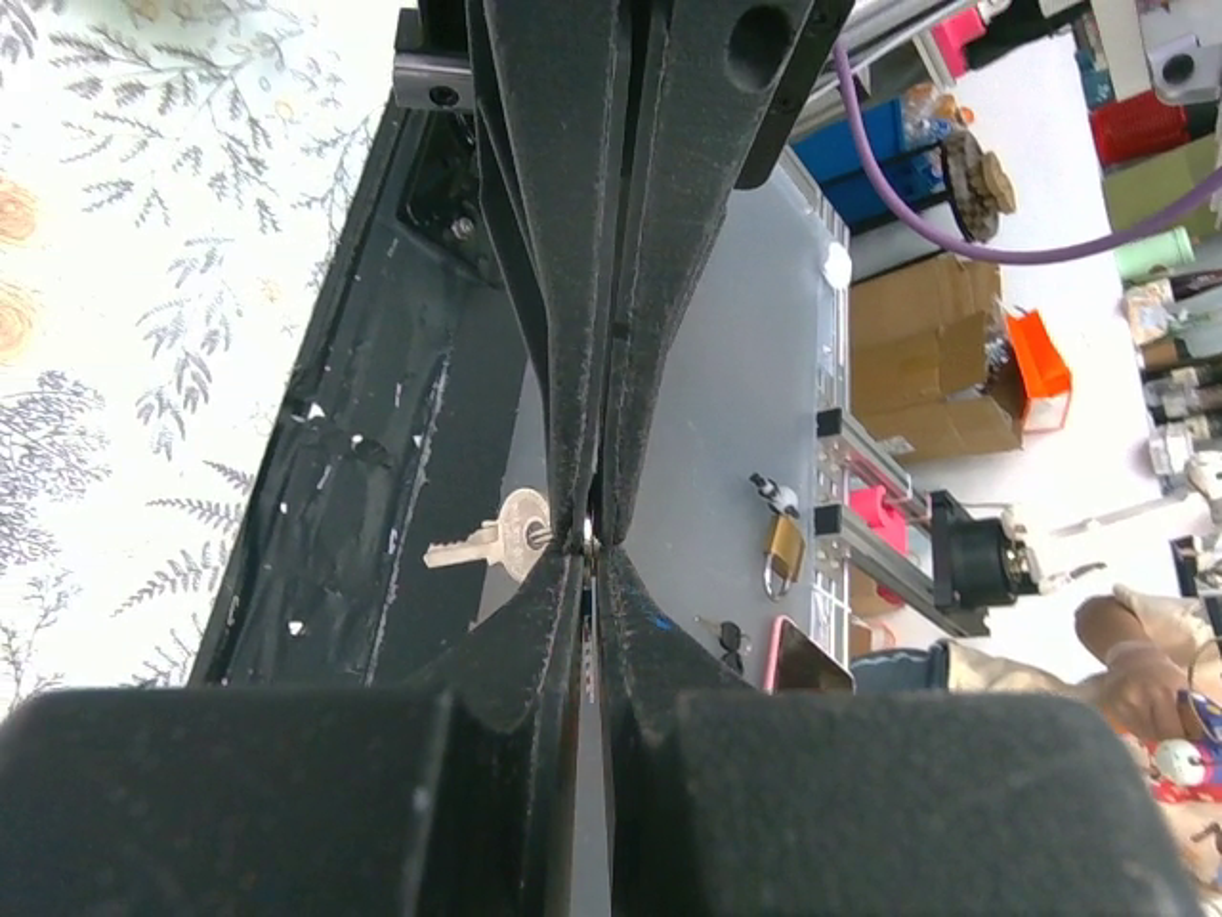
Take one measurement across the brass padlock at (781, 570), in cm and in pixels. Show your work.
True size ≈ 7.5 cm
Opposite edges: (776, 601), (791, 516)
Apparent size = √((791 − 776)² + (601 − 516)²) = 86 px
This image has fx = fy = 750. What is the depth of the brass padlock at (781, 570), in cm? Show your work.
Distance from the camera = focal length × true size / apparent size = 750 × 7.5 / 86 = 65.4 cm
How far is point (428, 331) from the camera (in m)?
0.41
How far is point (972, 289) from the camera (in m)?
2.08
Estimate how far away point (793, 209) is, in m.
0.82
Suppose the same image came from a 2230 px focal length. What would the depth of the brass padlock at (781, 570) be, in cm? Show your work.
Distance from the camera = focal length × true size / apparent size = 2230 × 7.5 / 86 = 194.5 cm
